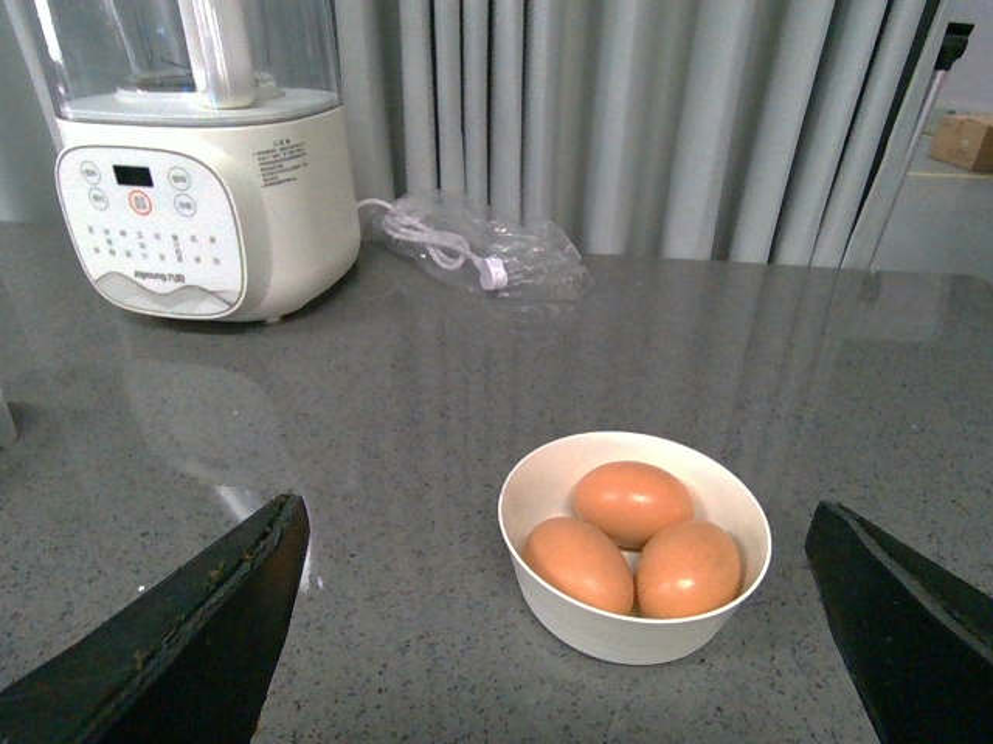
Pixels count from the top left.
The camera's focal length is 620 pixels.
Operator: Are my fingertips within 500 millimetres of the white bowl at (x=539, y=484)? Answer yes or no.
Robot: Yes.
